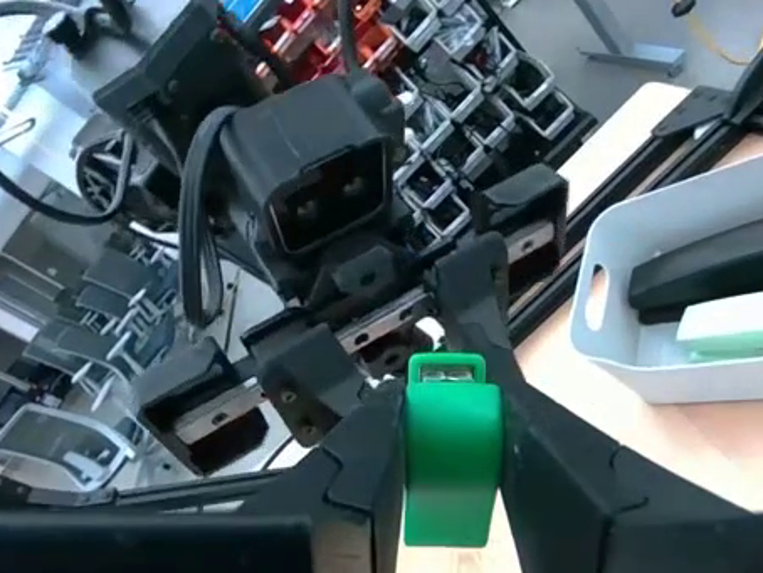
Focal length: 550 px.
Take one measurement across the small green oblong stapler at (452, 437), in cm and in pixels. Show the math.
Actual size ~ 3.8 cm
Endpoints: (452, 352), (452, 546)
Size in the image = 546 - 352 = 194 px
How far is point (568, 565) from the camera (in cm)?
6.9
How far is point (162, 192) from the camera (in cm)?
26.4
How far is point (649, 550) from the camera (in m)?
0.051
